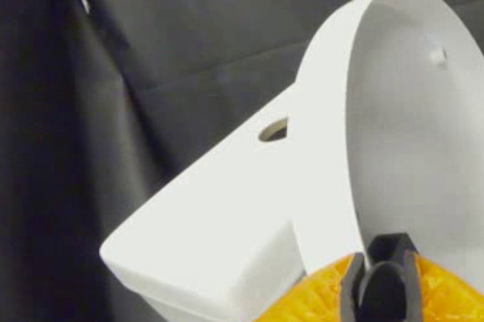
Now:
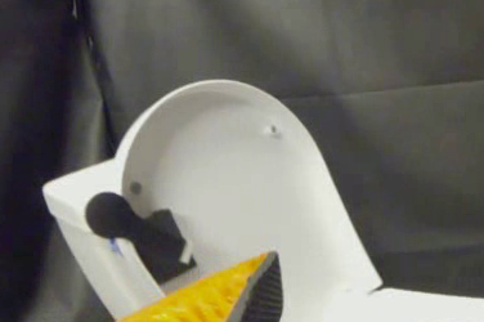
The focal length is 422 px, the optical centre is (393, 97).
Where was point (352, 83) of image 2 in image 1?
out of view
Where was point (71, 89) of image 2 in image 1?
[75, 70]
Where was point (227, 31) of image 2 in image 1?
out of view
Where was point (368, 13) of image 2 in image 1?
out of view
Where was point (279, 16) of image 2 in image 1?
out of view
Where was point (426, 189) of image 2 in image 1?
out of view
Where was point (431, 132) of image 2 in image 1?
out of view
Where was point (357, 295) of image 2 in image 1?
out of view
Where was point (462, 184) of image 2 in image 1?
out of view
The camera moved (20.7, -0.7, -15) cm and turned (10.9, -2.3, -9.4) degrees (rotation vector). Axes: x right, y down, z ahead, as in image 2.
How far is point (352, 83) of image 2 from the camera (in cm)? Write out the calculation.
In image 1: out of view, so can't triangulate
Depth by eye ≈ 75.7 cm
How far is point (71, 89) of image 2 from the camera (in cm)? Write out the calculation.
In image 1: (75, 70)
Lens distortion: too large to triangulate
Depth by eye ≈ 62.6 cm
